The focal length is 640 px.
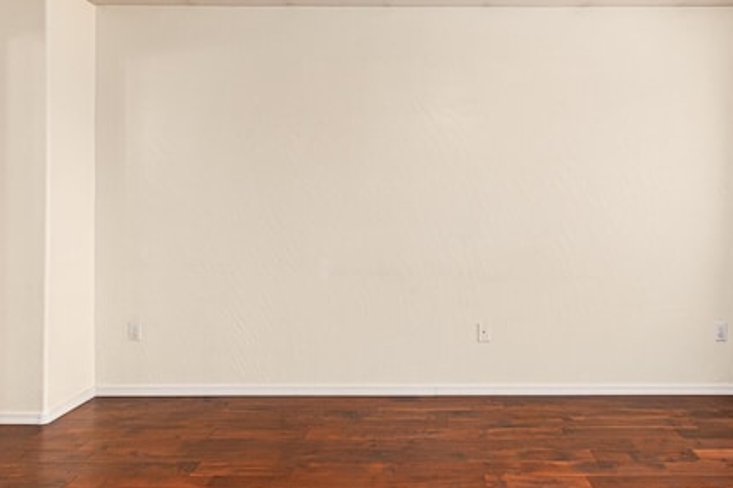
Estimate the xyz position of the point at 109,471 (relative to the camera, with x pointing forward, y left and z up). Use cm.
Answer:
(302, 115, -102)

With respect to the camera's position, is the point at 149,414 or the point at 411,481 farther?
the point at 149,414

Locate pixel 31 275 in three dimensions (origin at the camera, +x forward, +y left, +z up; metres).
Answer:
(3.63, 1.83, -0.16)

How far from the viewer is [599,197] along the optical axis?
13.0 feet

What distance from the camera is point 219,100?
4025 millimetres

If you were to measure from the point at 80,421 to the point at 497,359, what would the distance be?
2.44m

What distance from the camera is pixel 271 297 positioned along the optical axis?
13.4ft

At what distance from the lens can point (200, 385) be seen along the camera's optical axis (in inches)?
163

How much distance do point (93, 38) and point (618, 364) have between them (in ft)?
12.7

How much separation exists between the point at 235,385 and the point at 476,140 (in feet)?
7.07

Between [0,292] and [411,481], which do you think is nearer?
[411,481]

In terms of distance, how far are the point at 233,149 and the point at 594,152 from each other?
7.43 feet

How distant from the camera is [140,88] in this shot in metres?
4.03

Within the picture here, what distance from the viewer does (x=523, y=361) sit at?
4053mm

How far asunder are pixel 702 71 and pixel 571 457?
2.51 meters

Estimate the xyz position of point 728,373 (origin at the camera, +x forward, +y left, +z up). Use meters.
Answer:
(3.98, -2.27, -0.81)

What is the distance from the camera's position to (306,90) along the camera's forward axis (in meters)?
4.01

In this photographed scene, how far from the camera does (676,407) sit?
3748mm

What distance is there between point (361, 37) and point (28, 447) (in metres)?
2.89

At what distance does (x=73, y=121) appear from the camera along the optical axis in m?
3.83

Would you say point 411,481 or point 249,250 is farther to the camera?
point 249,250
